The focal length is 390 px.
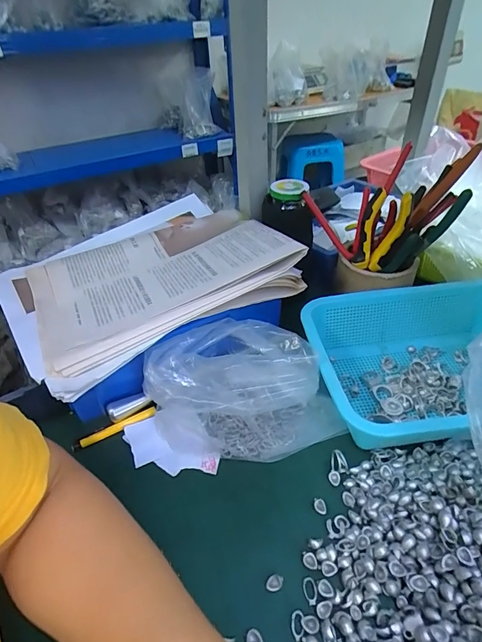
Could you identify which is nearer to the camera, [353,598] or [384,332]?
[353,598]

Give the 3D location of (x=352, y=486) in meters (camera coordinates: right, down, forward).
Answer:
(0.102, 0.152, 0.355)

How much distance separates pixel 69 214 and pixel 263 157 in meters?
2.115

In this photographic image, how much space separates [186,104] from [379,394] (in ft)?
5.559

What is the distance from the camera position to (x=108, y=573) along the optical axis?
23.1 cm

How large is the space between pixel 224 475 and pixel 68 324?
0.735ft

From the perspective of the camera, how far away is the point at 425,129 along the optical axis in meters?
0.598

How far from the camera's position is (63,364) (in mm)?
350

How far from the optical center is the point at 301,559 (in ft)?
1.020

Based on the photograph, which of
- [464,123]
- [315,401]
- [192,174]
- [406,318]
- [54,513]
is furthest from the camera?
[192,174]

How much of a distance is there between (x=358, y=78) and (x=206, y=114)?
69.4 centimetres

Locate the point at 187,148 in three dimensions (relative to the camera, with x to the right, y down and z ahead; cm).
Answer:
(-27.5, -89.5, 200.4)

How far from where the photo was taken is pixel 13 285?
1.587ft

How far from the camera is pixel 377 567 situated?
0.296m

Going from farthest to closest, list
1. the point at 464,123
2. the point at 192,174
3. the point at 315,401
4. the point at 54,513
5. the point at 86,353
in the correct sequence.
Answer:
the point at 192,174 → the point at 464,123 → the point at 315,401 → the point at 86,353 → the point at 54,513

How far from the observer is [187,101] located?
1.681 m

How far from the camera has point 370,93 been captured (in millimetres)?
1730

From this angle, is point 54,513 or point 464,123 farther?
point 464,123

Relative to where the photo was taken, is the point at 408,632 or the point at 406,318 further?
the point at 406,318

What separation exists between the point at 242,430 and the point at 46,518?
0.203 metres

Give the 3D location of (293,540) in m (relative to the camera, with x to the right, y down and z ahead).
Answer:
(0.043, 0.183, 0.321)

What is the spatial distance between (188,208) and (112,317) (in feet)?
0.798

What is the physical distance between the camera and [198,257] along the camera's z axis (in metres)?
0.462
